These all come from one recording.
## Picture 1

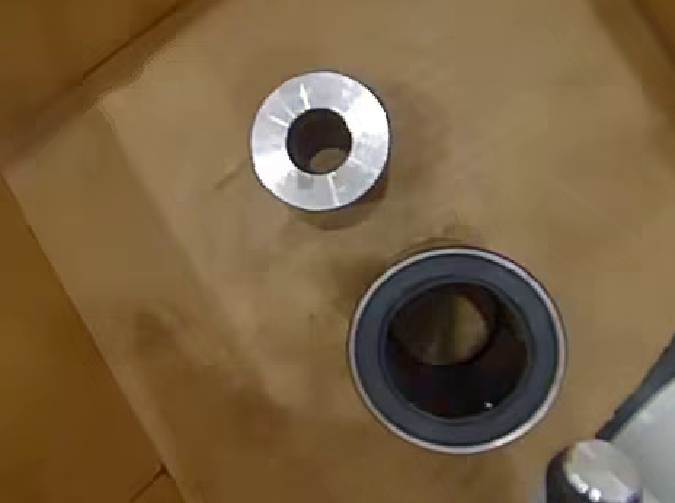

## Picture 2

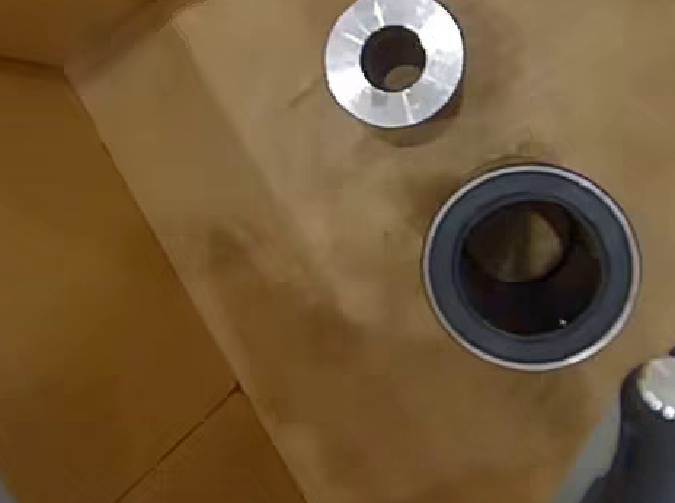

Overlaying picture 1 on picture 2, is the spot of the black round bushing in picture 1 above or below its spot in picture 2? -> below
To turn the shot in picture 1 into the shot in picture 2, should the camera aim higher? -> no
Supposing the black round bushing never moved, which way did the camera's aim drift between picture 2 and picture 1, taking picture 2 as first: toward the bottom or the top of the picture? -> the top
